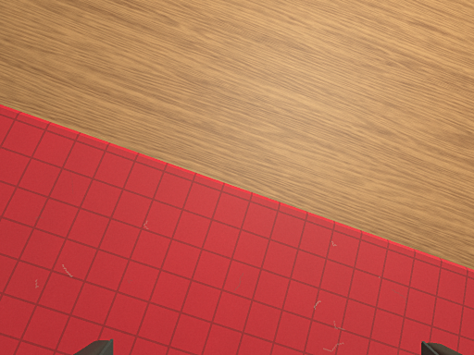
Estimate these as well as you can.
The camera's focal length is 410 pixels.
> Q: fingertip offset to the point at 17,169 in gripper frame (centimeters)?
11.3 cm to the left, 5.4 cm up and 7.1 cm forward
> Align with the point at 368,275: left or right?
right
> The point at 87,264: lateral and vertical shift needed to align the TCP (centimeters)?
7.8 cm to the left and 1.0 cm up
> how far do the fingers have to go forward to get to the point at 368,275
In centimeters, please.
8.3 cm
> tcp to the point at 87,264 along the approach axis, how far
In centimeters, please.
6.3 cm
